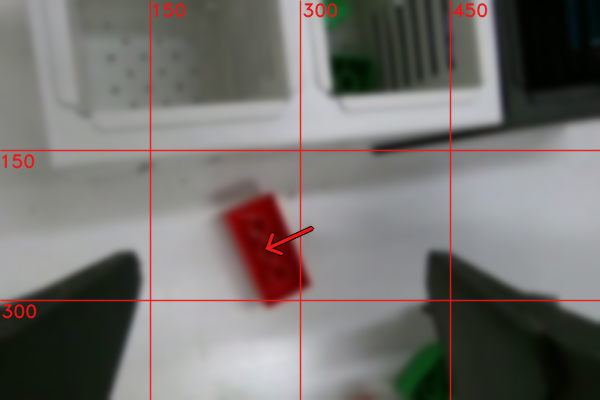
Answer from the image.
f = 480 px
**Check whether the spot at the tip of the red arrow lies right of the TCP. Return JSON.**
{"estimate": false}

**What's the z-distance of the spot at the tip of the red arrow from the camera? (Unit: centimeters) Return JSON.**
{"estimate_cm": 30}

